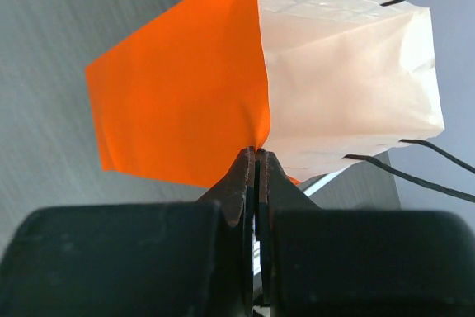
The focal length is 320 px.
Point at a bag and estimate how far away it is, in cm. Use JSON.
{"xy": [298, 71], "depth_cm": 28.9}
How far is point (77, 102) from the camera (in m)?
0.371
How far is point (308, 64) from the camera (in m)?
0.291
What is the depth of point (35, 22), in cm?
34.7
